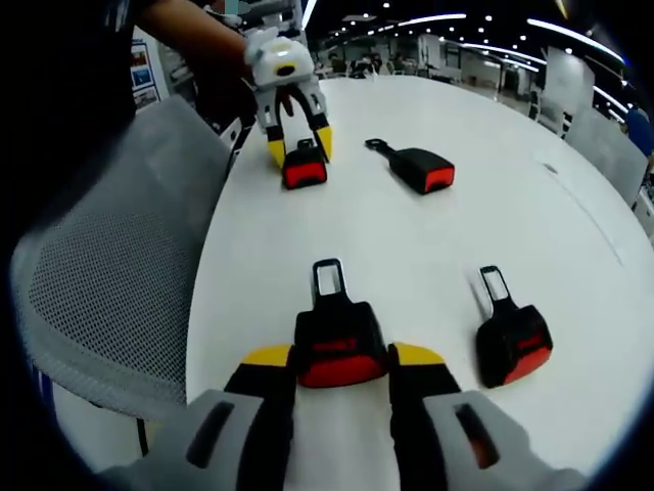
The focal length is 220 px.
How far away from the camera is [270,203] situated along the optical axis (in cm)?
23.4

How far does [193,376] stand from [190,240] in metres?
0.164

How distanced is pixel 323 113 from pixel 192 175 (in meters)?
0.209

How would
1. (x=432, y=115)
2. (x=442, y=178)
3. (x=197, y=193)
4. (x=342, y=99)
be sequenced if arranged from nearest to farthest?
1. (x=442, y=178)
2. (x=197, y=193)
3. (x=432, y=115)
4. (x=342, y=99)

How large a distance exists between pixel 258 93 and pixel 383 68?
5.331 m

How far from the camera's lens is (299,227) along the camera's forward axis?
200 mm

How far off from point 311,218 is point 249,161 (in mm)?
213

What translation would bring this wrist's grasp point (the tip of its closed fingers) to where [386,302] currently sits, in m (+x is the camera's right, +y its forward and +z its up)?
(0.032, 0.017, 0.026)

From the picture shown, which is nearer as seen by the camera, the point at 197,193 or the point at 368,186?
the point at 368,186

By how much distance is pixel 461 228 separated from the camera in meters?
0.176

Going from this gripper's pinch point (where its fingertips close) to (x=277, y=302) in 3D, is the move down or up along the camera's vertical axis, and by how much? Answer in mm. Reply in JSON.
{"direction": "up", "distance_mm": 24}

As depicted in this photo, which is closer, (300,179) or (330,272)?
(330,272)

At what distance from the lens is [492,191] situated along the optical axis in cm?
20.8

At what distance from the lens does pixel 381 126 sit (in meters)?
0.360

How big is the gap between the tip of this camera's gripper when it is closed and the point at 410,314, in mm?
51

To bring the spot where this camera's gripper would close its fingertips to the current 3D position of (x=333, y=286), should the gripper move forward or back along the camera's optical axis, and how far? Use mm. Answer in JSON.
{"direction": "forward", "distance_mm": 30}

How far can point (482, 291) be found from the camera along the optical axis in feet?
0.443

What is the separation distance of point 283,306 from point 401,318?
0.271 ft

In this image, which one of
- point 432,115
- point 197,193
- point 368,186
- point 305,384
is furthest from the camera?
point 432,115

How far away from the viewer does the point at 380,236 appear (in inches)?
7.13

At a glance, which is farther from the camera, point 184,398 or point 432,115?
point 432,115

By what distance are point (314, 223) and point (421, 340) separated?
13.7 centimetres

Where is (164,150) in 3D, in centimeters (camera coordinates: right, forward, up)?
(-23.1, 20.0, 13.5)

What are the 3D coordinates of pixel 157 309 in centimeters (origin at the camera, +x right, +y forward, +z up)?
(-16.1, 14.2, -5.4)

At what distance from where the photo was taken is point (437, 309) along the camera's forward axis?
5.24 inches

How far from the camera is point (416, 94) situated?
60.3 cm

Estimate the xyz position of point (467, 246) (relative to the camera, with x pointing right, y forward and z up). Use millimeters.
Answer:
(116, 163, 4)
